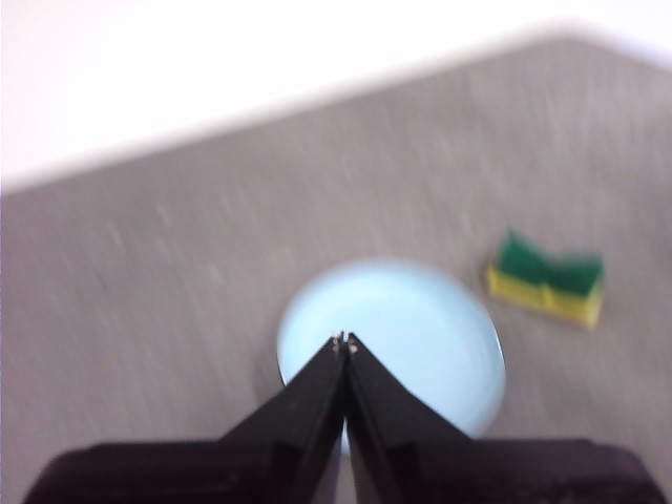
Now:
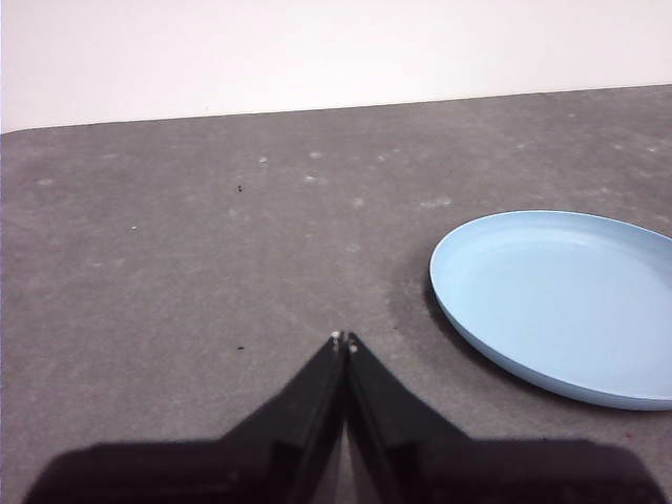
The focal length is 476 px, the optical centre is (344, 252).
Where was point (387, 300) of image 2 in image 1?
[252, 379]
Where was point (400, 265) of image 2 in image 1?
[258, 338]
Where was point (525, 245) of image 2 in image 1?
[351, 296]
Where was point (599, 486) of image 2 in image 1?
on the gripper
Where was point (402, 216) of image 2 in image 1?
[255, 280]
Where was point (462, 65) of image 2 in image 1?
[288, 83]
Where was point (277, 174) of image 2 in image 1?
[134, 250]
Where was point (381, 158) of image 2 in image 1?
[229, 208]
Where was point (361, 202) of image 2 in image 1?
[218, 270]
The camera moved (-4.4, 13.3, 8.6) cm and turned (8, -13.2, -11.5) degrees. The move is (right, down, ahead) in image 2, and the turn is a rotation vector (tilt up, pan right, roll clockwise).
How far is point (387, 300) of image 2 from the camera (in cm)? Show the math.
Same point in image 1: (252, 379)
Lens distortion: small
With the camera's turn undone = (252, 379) rotated by (-8, 13.2, 11.5) degrees = (330, 438)
Disparity in y = 438 - 300 = 138 px
Pixels from centre = 438 - 252 = 186 px
Depth = (focal length × move down - pixels from centre × move ahead) / disparity = (476 × 13.3 - 186 × 8.6) / 138 = (6330.8 - 1599.6) / 138 = 4731.2 / 138 = 34.3 cm
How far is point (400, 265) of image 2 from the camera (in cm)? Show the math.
Same point in image 1: (258, 338)
Lens distortion: small
With the camera's turn undone = (258, 338) rotated by (-8, 13.2, 11.5) degrees = (345, 398)
Disparity in y = 398 - 265 = 133 px
Pixels from centre = 398 - 252 = 146 px
Depth = (focal length × move down - pixels from centre × move ahead) / disparity = (476 × 13.3 - 146 × 8.6) / 133 = (6330.8 - 1255.6) / 133 = 5075.2 / 133 = 38.2 cm
